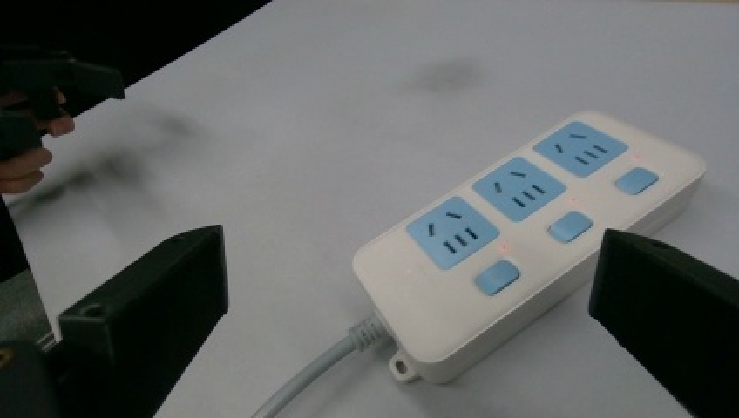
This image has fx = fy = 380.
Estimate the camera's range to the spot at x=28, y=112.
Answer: I'd estimate 322 mm.
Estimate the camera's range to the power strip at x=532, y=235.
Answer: I'd estimate 173 mm.
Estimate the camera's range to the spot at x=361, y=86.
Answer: I'd estimate 355 mm.
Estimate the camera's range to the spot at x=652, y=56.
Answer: I'd estimate 272 mm.
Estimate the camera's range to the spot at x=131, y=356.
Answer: I'd estimate 60 mm.
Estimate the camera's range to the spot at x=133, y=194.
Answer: I'd estimate 341 mm.
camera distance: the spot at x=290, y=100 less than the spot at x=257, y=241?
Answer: no
